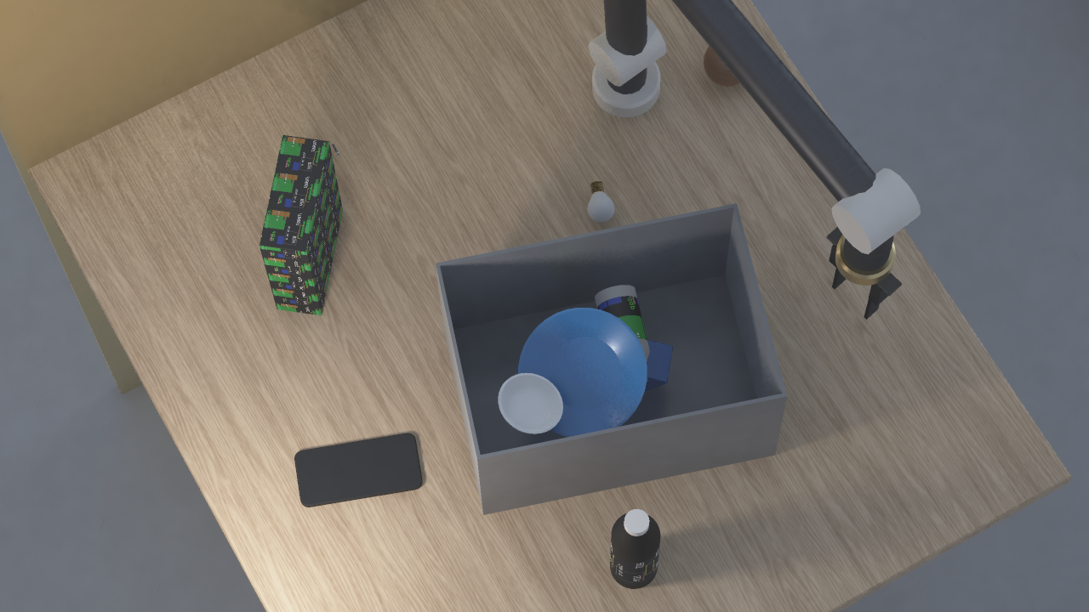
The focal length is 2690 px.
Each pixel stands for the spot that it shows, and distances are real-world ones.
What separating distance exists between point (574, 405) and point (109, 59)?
2.482 ft

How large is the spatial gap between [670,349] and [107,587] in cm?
129.2

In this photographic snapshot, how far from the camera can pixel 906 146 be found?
4.55 metres

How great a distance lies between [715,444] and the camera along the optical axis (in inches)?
131.62

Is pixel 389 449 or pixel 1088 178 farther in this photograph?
pixel 1088 178

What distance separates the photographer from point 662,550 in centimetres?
338.7

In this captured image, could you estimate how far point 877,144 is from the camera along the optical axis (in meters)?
4.55

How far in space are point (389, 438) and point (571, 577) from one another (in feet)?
0.97

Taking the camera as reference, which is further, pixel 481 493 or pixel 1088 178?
pixel 1088 178

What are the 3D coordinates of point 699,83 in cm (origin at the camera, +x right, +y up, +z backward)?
(21.0, 30.1, -363.2)

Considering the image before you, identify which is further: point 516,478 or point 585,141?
point 585,141

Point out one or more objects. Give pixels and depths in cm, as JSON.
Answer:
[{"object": "bulb", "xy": [600, 203], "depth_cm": 352.8}, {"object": "plate", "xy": [588, 368], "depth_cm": 331.5}]

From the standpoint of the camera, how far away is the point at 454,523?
3.40m

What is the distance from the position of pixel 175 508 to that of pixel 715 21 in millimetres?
1557

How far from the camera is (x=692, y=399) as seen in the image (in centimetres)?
345.9

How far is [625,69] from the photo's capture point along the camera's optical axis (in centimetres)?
349.1

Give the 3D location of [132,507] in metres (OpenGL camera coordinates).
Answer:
(-0.663, -0.325, -4.323)

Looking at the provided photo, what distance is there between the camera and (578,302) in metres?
3.50
